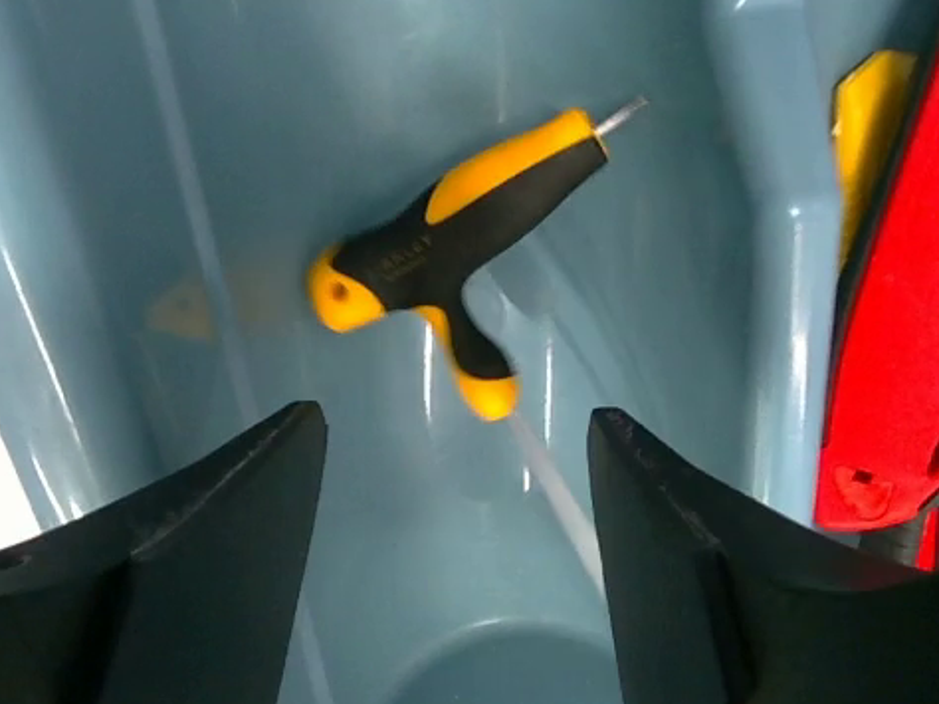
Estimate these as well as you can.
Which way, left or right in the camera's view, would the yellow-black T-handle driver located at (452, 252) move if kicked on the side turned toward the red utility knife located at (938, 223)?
Left.
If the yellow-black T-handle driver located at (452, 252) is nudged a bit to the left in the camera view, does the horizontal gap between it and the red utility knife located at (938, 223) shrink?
No.
